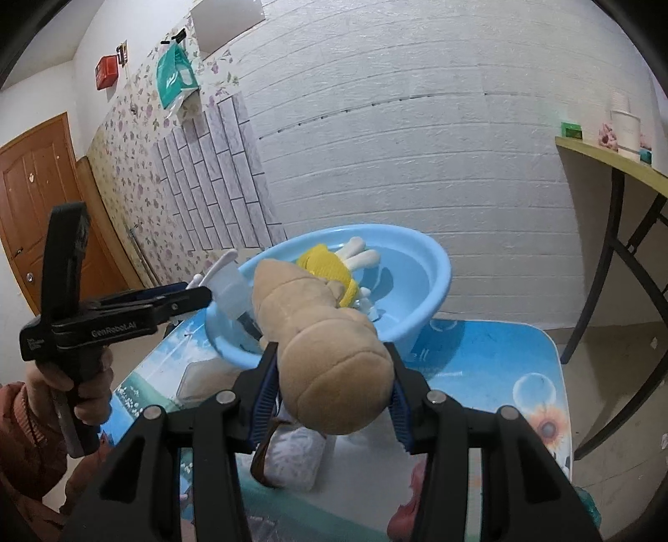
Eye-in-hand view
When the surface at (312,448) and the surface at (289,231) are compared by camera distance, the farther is the surface at (289,231).
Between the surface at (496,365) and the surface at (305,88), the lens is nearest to the surface at (496,365).
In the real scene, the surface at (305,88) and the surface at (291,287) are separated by 27.4 in, point to point.
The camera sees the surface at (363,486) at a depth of 5.8 in.
